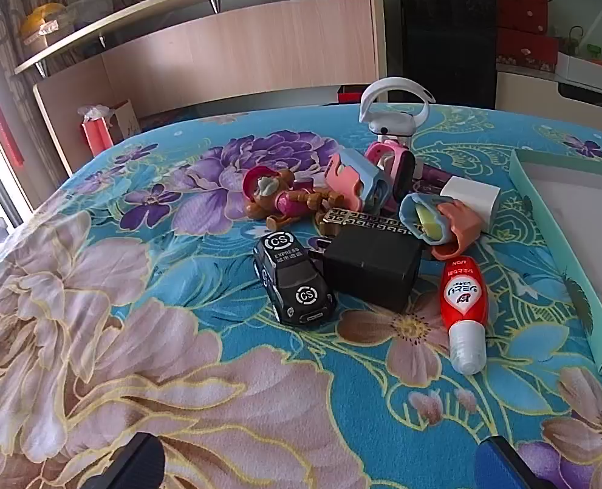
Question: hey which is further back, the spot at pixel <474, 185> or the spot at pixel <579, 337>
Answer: The spot at pixel <474, 185>.

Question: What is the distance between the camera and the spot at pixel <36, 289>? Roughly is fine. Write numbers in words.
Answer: Twenty-eight centimetres.

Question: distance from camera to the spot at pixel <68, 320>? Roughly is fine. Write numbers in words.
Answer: Twenty-four centimetres.

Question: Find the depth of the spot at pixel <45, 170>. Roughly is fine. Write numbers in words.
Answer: One hundred thirty-two centimetres.

